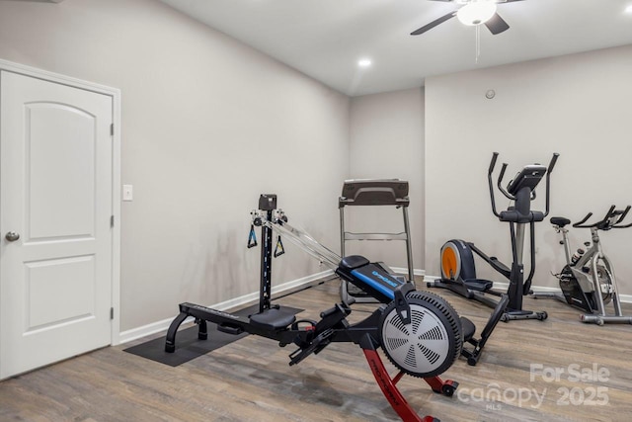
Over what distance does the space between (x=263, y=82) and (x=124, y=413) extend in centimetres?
369

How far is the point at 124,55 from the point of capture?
3.13 m

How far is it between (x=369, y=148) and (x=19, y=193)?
16.2 feet

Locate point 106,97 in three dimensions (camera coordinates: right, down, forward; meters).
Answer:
(-1.63, -0.88, 2.99)

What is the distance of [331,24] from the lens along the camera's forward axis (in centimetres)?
383

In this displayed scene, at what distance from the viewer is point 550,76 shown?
4.82 metres

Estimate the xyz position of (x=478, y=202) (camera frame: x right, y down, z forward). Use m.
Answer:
(2.21, -0.12, 5.24)

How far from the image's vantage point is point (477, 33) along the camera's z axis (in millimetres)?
4070

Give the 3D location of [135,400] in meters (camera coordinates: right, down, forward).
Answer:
(-1.04, 1.10, 2.22)

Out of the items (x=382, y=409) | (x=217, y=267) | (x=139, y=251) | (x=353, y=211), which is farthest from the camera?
(x=353, y=211)

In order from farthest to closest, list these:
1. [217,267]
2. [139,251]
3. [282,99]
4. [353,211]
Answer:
[353,211]
[282,99]
[217,267]
[139,251]

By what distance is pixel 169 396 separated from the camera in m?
2.27

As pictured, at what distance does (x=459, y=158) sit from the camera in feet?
17.5

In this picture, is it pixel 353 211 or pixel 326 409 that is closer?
pixel 326 409

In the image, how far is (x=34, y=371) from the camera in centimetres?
258

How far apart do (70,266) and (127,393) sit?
1.07m

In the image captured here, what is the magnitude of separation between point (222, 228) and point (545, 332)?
3225 mm

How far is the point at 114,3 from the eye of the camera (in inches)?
120

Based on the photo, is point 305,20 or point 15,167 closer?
point 15,167

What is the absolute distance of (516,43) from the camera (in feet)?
14.3

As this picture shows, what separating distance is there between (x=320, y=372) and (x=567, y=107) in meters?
4.42

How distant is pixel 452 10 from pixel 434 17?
192 millimetres

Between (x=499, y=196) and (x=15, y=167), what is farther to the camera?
(x=499, y=196)
